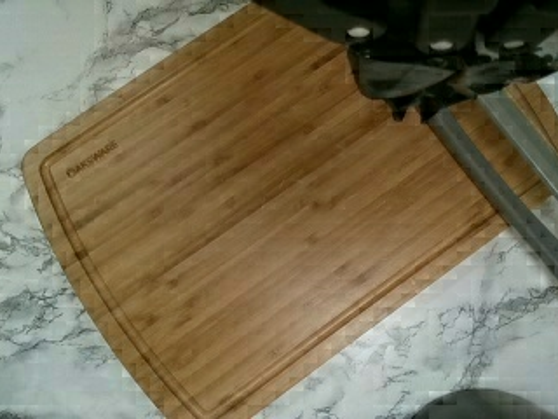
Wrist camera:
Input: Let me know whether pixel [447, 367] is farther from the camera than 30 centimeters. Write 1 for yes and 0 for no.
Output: 1
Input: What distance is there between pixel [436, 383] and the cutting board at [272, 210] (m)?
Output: roughly 0.200 meters
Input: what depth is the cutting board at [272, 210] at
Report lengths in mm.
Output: roughly 460 millimeters
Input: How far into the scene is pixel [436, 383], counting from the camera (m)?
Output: roughly 0.444 meters
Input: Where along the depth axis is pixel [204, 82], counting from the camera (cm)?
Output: roughly 48.6 centimeters
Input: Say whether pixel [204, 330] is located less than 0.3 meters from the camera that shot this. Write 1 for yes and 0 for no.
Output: 0
